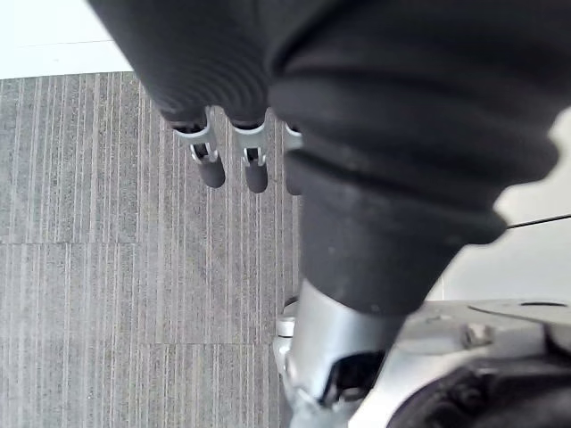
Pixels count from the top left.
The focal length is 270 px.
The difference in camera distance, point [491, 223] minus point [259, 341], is -51.3 cm.
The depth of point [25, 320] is 57.1 cm.
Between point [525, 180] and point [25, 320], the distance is 83.7 cm.
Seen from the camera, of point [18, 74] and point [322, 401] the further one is point [18, 74].
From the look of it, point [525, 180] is 6.3 cm from the camera.
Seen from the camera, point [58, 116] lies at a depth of 57.5 cm.
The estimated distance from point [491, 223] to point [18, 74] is 88.5 cm.
